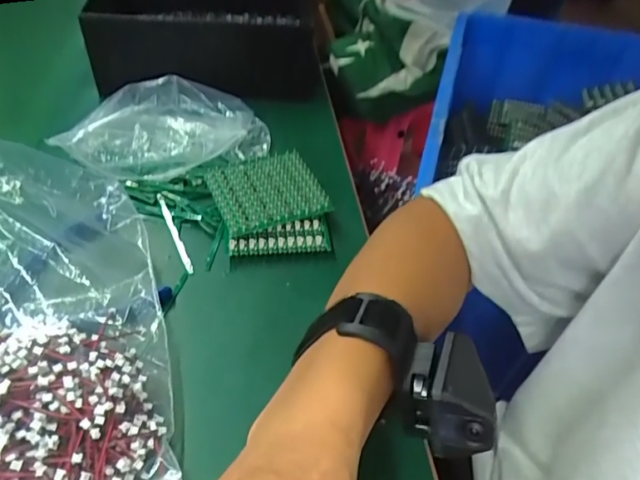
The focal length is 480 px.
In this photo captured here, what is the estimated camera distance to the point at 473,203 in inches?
12.23

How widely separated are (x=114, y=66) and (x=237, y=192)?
0.850 ft

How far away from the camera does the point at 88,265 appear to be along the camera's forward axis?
338 mm

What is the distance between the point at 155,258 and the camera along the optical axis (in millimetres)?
377

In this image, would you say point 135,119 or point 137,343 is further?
point 135,119

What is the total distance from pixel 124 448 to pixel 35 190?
0.589 feet

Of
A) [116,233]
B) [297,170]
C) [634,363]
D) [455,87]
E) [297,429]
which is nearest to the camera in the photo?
[297,429]

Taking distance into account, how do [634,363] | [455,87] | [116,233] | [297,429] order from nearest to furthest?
[297,429] → [634,363] → [116,233] → [455,87]

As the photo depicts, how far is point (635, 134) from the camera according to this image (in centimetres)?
25.6

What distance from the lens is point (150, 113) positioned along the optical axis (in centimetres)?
45.0

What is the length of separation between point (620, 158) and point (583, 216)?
0.035 metres

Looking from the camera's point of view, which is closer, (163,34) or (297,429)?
(297,429)

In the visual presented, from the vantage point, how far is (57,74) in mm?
606

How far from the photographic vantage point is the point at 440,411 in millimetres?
213

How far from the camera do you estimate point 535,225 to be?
0.287 metres

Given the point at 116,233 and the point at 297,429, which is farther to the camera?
the point at 116,233

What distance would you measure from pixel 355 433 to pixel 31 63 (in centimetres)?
64.9

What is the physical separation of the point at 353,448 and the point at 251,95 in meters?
0.725

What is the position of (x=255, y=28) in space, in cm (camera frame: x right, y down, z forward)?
(-8.2, -27.0, 61.7)

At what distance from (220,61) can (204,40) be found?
3.9cm

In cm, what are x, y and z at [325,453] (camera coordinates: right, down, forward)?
(0.2, 7.8, 17.6)

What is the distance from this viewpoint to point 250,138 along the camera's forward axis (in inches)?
19.10

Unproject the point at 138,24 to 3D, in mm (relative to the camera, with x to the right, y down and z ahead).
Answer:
(-183, -218, 488)
